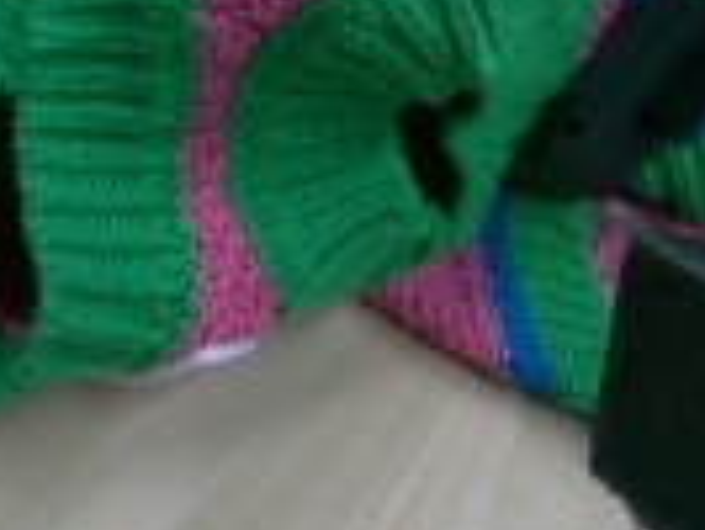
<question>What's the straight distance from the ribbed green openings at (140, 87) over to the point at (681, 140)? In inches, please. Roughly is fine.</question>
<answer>Estimated: 4 inches.</answer>
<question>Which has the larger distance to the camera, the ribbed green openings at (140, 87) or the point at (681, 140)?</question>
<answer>The point at (681, 140) sits farther back.</answer>
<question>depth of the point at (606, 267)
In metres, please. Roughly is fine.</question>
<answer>Close to 0.20 metres.</answer>
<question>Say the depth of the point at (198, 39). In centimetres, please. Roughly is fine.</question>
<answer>Around 14 centimetres.</answer>
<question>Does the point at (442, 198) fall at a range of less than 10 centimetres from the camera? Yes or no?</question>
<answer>No</answer>
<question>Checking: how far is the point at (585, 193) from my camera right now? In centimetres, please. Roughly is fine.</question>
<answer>Somewhere near 20 centimetres.</answer>
